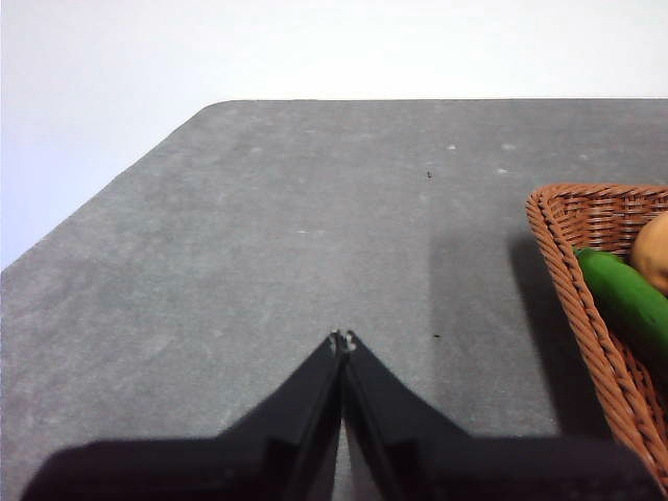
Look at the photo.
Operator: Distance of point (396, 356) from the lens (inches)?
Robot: The depth is 11.5 inches.
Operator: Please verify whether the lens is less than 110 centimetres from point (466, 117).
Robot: Yes
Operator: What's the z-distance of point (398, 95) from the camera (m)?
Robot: It's roughly 0.734 metres from the lens.
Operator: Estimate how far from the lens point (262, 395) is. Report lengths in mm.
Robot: Estimated at 271 millimetres.
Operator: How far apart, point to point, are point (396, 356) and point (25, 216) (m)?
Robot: Approximately 0.822 metres.
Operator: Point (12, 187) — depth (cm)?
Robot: Looks like 83.3 centimetres.
